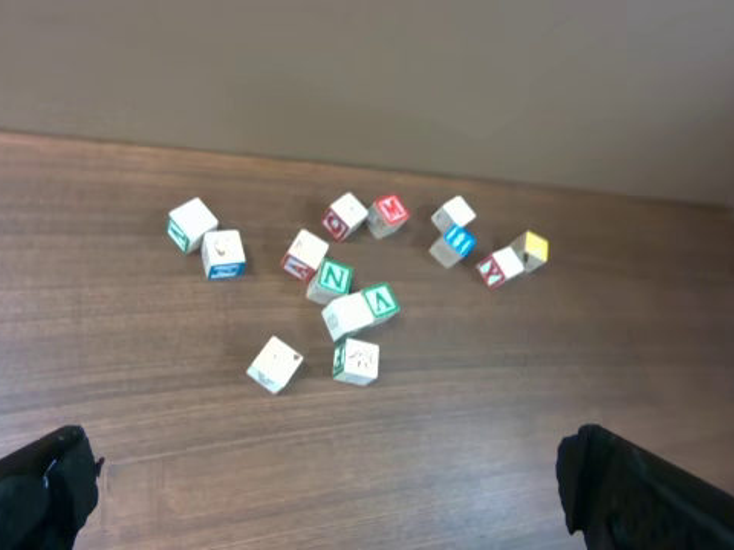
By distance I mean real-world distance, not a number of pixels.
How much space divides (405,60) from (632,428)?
1.455 ft

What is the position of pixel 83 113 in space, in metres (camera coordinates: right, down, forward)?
(-0.243, -0.138, 0.408)

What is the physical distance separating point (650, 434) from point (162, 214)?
1.804ft

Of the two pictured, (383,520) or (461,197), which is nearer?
(383,520)

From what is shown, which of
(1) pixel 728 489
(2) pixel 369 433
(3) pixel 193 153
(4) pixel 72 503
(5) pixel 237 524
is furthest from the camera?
(1) pixel 728 489

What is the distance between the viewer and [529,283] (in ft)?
1.89

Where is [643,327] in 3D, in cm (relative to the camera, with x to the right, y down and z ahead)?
(33.4, 6.4, 62.2)

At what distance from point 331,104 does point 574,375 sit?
14.84 inches

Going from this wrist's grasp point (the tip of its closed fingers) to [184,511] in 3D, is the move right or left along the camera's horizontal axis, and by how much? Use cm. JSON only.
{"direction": "left", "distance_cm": 12.2}

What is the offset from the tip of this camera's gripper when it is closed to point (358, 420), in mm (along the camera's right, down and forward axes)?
(0, 90, 328)

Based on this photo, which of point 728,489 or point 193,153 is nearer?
point 193,153

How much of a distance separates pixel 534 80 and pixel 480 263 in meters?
0.19

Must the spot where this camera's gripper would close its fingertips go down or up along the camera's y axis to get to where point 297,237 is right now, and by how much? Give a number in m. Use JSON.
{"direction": "up", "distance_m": 0.067}

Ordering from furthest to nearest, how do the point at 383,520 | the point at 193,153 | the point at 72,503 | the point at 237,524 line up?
the point at 193,153
the point at 383,520
the point at 237,524
the point at 72,503

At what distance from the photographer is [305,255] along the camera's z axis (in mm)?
436

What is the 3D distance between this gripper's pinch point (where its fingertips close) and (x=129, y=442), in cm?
31.0

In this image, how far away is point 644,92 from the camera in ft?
1.75

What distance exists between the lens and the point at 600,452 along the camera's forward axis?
9.0 cm

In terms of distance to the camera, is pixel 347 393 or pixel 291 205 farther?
pixel 291 205

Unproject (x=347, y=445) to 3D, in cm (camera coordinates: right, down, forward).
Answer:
(-1.6, 14.1, 41.0)

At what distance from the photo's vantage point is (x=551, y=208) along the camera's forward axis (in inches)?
25.64

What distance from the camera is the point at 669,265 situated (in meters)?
0.70

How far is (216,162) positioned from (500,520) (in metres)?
0.42

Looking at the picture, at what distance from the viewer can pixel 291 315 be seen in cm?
43.8

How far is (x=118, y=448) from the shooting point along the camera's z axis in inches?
13.39

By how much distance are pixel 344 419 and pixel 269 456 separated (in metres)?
0.07

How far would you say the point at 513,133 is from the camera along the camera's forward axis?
1.827 ft
